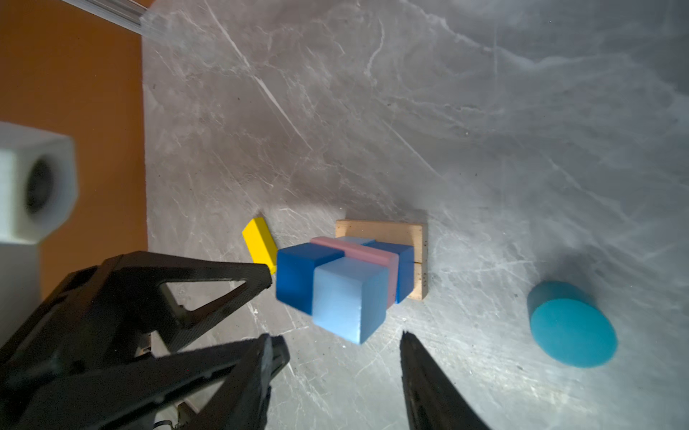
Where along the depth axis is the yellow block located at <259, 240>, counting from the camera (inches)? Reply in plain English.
The yellow block located at <259, 240> sits 10.8 in from the camera.
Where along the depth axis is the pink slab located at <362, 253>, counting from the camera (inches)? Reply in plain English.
The pink slab located at <362, 253> sits 5.7 in from the camera.
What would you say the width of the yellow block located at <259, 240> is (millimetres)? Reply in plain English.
To fit around the yellow block located at <259, 240>, the fingers should spread 33 mm.
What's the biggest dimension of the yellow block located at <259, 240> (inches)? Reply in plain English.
The overall length of the yellow block located at <259, 240> works out to 2.5 in.
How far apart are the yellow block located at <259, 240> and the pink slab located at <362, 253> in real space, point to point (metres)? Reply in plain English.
In the real scene, the yellow block located at <259, 240> and the pink slab located at <362, 253> are separated by 0.167 m, point to point.
